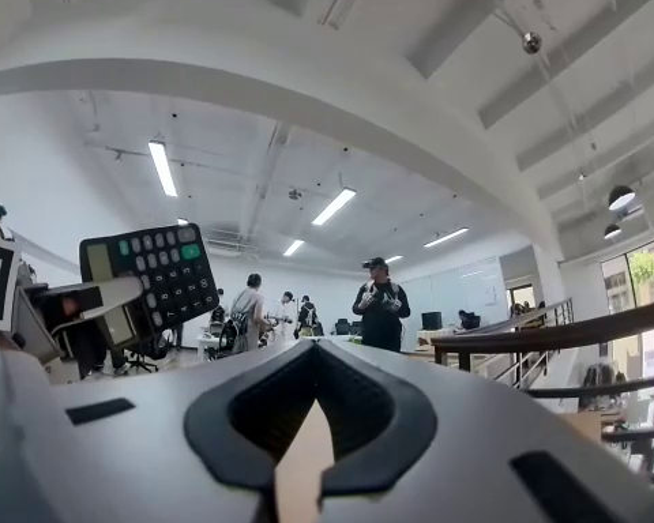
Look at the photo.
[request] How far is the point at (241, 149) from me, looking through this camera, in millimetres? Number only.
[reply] 2730
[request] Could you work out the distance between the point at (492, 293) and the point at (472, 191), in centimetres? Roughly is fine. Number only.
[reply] 433
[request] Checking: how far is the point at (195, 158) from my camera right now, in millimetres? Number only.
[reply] 2791
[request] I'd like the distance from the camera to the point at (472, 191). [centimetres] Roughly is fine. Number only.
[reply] 162
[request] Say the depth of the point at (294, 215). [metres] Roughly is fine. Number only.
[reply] 5.08
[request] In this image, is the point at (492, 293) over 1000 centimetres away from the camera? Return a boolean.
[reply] false
